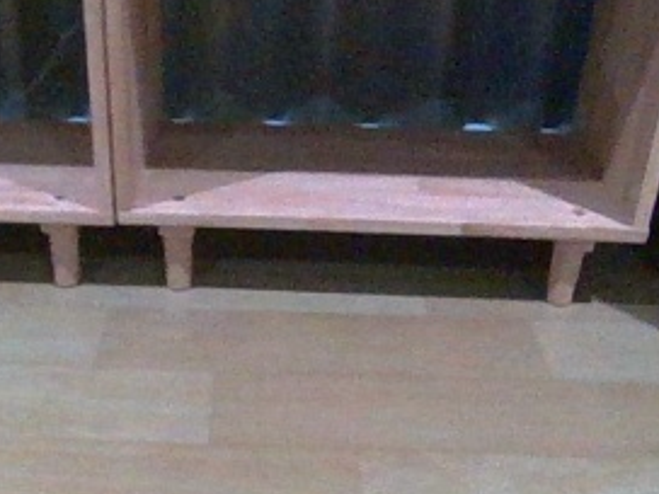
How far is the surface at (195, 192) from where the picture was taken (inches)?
45.8
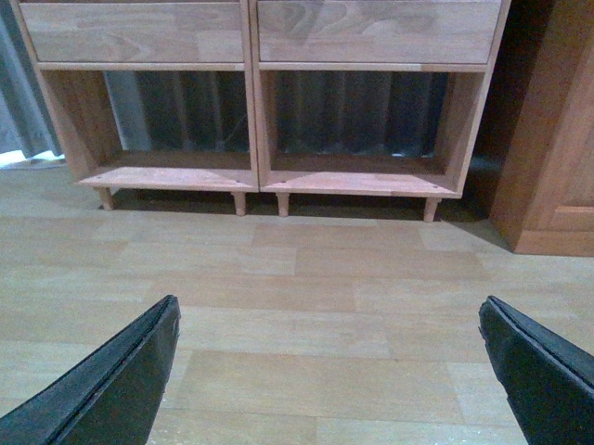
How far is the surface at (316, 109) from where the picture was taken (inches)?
48.3
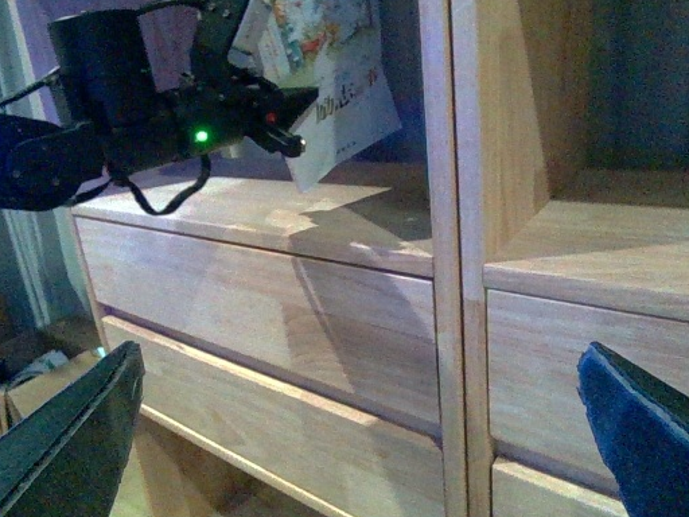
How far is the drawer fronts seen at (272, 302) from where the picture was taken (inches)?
21.1
